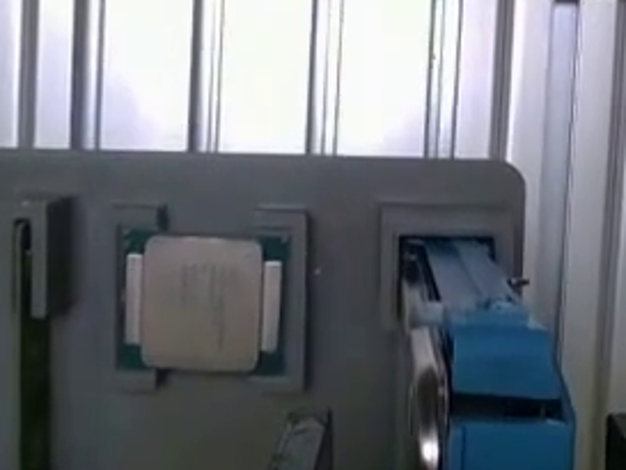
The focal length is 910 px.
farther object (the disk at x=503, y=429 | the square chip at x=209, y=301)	The square chip
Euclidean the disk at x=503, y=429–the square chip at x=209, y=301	15.3 cm
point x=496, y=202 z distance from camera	29.2 cm
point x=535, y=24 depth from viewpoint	29.0 cm
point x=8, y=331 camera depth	30.6 cm
